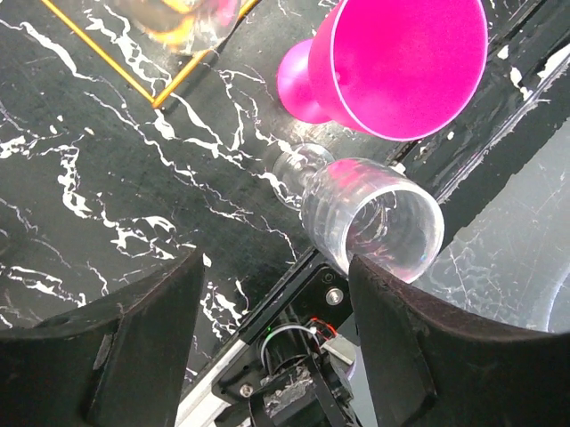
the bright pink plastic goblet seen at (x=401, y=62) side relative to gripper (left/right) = Right.
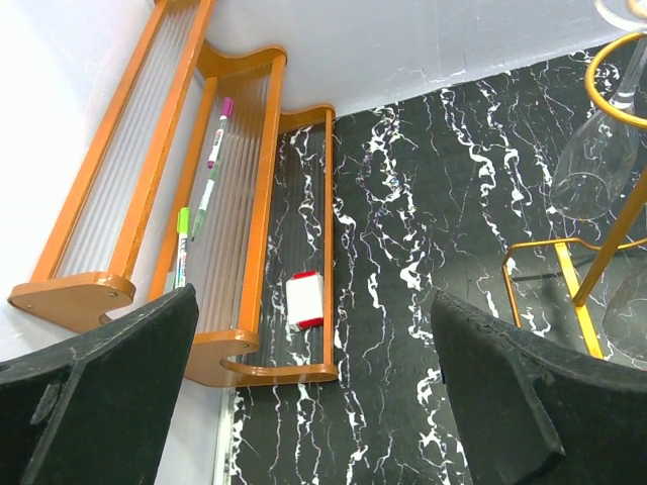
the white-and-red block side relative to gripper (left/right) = Left.
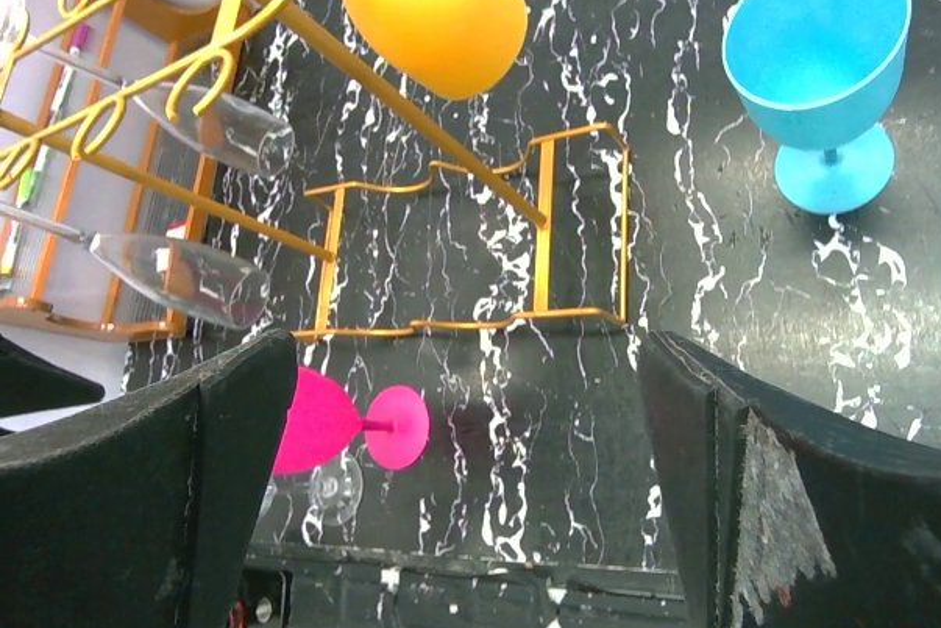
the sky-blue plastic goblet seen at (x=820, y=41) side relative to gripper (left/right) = Right.
